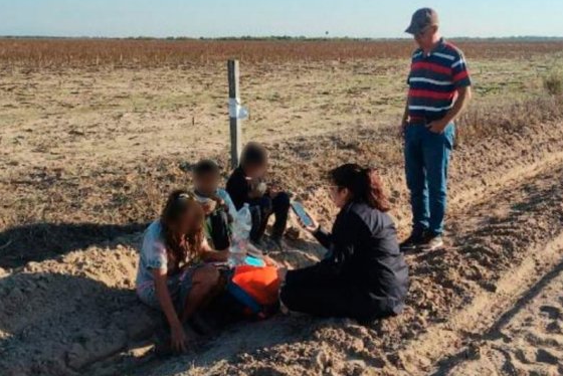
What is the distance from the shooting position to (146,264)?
15.2 feet

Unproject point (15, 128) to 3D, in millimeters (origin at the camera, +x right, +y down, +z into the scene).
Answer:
(-4804, -1081, 12559)

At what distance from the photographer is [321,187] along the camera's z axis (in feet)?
24.4

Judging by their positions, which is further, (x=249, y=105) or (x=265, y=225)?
(x=249, y=105)

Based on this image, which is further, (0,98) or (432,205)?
(0,98)

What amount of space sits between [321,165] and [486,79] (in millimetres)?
19779

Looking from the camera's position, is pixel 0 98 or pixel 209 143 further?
pixel 0 98

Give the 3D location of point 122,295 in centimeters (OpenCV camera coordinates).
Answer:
(-117, 79, 511)

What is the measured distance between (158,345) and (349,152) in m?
5.22

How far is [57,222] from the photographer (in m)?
6.39

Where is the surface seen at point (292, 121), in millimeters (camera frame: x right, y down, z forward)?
(217, -1372, 14242)

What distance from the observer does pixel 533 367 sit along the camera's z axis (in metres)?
4.06

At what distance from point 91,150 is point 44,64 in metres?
22.2

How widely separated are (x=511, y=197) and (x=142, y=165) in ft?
15.0

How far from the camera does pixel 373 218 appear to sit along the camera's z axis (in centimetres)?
441

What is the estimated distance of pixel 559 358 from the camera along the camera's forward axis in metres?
4.18

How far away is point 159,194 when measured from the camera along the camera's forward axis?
23.6ft

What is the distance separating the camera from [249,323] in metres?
4.87

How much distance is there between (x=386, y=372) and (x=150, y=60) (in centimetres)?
3446

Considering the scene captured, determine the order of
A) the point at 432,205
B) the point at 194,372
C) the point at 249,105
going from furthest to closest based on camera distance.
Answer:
the point at 249,105
the point at 432,205
the point at 194,372

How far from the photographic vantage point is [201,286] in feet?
15.3

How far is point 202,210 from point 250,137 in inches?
295

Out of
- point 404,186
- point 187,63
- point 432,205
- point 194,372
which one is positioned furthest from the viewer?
point 187,63
